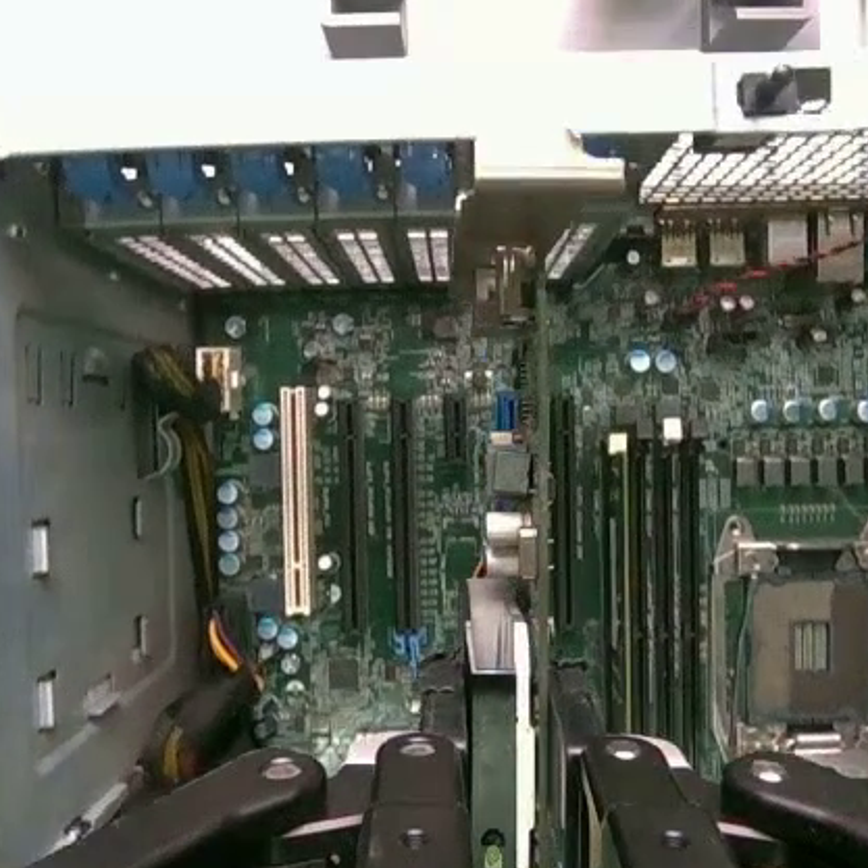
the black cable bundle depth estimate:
25.2 cm
